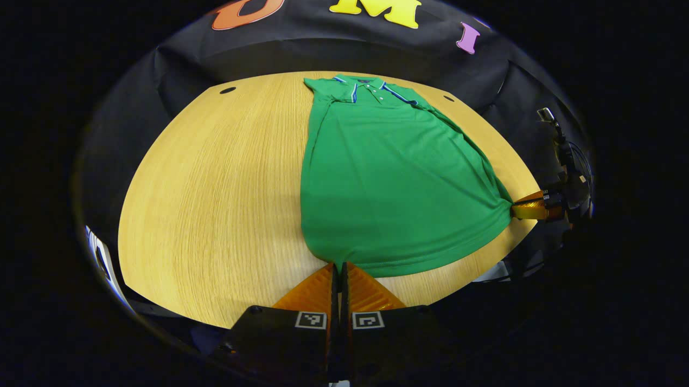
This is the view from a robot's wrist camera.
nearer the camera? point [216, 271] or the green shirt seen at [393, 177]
Point [216, 271].
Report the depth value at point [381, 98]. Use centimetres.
33.4cm.
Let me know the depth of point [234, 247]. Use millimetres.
138mm.
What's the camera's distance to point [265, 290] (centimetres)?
12.0cm.
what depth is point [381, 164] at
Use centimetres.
21.9cm.
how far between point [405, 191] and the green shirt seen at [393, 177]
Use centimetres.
2.5cm.
